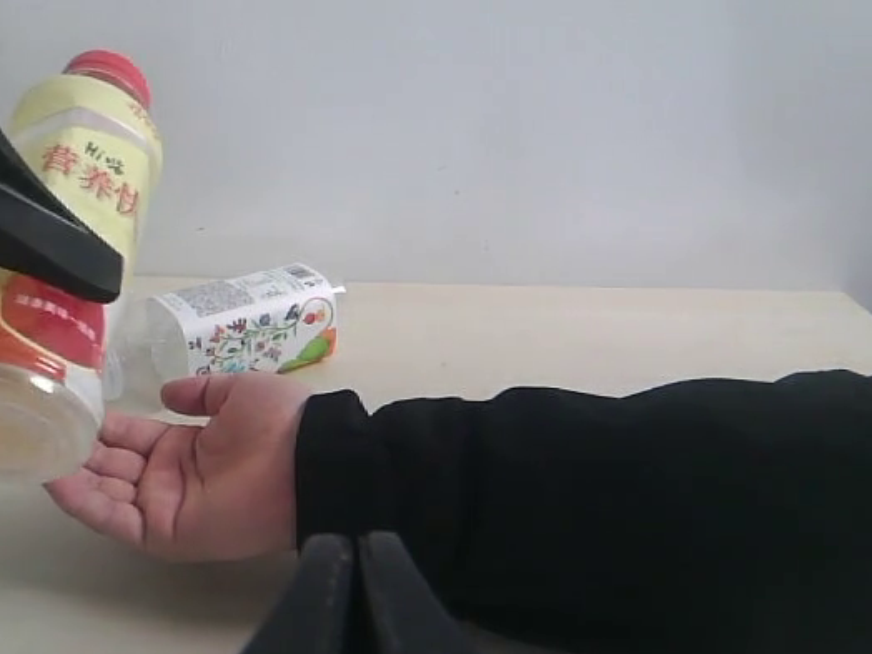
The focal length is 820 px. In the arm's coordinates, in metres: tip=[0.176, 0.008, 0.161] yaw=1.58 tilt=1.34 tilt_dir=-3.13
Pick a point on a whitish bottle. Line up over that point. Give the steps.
Whitish bottle: pixel (237, 322)
Where the gripper would land: below the picture
Error right in the picture: about -0.059 m
Error up in the picture: about 0.345 m
Picture right, in the arm's axes = (cos(yaw), sin(yaw)) = (cos(1.58), sin(1.58)) = (-0.009, 1.000)
Picture up, in the arm's axes = (-sin(yaw), cos(yaw)) = (-1.000, -0.009)
Move = error right * picture right + error up * picture up = -0.059 * (-0.009, 1.000) + 0.345 * (-1.000, -0.009) = (-0.344, -0.062) m
New position = tip + move = (0.176, 0.008) + (-0.344, -0.062) = (-0.168, -0.054) m
Length of the move = sqrt((-0.344)^2 + (-0.062)^2) = 0.350 m
Lined up before moving (within 0.02 m)? 0.350 >= 0.02, so no
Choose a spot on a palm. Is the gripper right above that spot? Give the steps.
Palm: pixel (187, 476)
Where the gripper would land: below the picture
Error right in the picture: about -0.061 m
Error up in the picture: about 0.181 m
Picture right, in the arm's axes = (cos(yaw), sin(yaw)) = (cos(1.58), sin(1.58)) = (-0.009, 1.000)
Picture up, in the arm's axes = (-sin(yaw), cos(yaw)) = (-1.000, -0.009)
Move = error right * picture right + error up * picture up = -0.061 * (-0.009, 1.000) + 0.181 * (-1.000, -0.009) = (-0.180, -0.063) m
New position = tip + move = (0.176, 0.008) + (-0.180, -0.063) = (-0.004, -0.055) m
Length of the move = sqrt((-0.180)^2 + (-0.063)^2) = 0.191 m
Lined up (within 0.02 m)? 0.191 >= 0.02, so no
